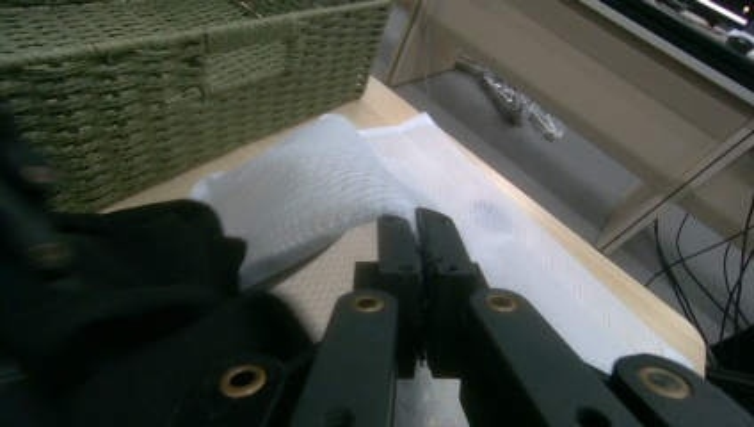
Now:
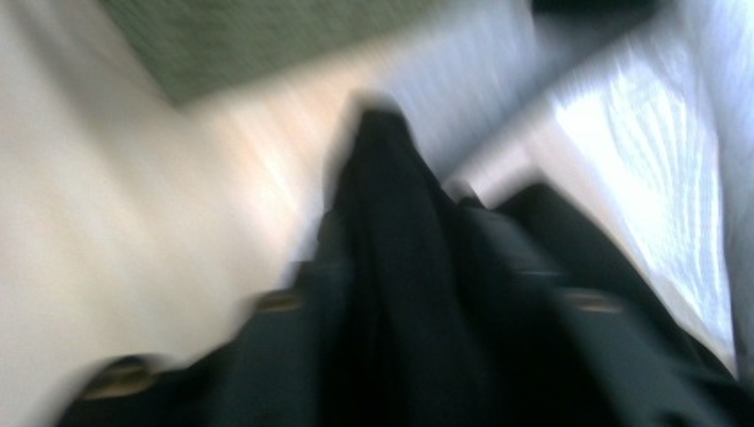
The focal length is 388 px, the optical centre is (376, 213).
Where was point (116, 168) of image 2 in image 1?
out of view
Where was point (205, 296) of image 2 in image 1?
out of view
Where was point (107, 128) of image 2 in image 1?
out of view
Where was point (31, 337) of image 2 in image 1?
out of view
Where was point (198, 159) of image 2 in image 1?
out of view
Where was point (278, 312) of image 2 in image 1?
on the gripper
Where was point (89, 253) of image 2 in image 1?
out of view
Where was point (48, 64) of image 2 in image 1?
out of view
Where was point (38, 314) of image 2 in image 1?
out of view
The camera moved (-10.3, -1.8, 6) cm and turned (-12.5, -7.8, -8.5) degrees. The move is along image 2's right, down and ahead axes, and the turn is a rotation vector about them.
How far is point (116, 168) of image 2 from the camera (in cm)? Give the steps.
Match in image 1: out of view, so can't triangulate
Depth by eye ~ 18.2 cm
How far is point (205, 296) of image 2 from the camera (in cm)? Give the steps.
Match in image 1: out of view, so can't triangulate
Depth by eye ~ 16.9 cm
